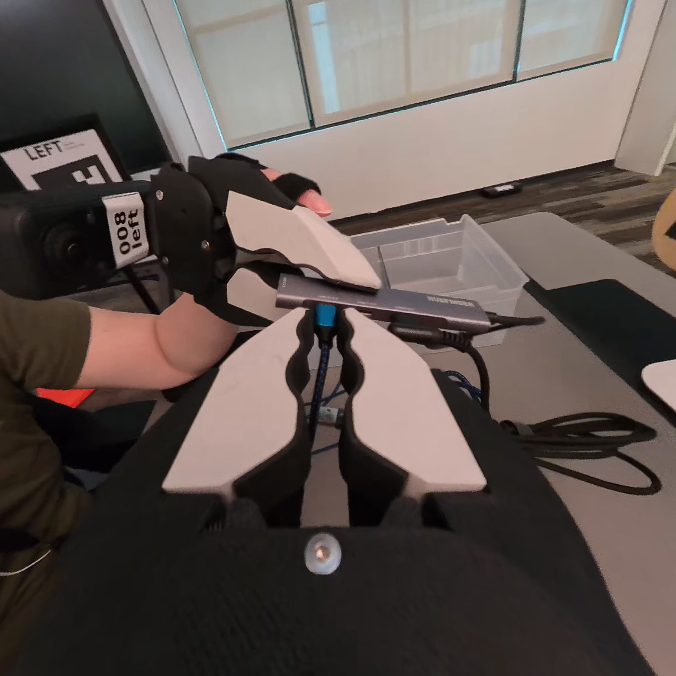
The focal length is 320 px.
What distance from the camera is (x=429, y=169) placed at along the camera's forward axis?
266.5 cm

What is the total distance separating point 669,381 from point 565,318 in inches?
4.98

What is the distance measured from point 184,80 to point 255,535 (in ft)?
9.798

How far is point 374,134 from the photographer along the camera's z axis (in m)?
2.470

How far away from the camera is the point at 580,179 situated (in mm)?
2696

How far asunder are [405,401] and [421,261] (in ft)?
1.641

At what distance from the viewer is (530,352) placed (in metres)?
0.404

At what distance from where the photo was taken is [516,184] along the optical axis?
2690 millimetres

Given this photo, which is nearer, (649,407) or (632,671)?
(632,671)

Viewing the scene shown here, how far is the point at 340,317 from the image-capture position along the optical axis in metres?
0.123

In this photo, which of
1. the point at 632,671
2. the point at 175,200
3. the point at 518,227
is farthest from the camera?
the point at 518,227

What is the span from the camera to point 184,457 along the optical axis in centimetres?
6.9

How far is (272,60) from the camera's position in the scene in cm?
218.6

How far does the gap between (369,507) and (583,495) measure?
0.181 metres

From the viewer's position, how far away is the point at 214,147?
7.906 ft

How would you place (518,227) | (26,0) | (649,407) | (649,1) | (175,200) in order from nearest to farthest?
(175,200)
(649,407)
(518,227)
(26,0)
(649,1)

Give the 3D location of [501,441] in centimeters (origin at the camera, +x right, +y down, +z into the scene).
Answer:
(3.7, 2.4, 7.5)

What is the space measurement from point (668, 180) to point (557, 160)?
74.1 cm

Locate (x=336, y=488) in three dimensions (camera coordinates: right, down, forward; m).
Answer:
(-0.002, 0.149, 0.316)

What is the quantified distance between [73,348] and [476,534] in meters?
0.454

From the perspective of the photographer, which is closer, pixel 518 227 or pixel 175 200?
pixel 175 200

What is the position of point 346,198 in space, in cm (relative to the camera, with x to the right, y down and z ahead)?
(6.8, -122.0, 274.2)

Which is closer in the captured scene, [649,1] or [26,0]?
[26,0]
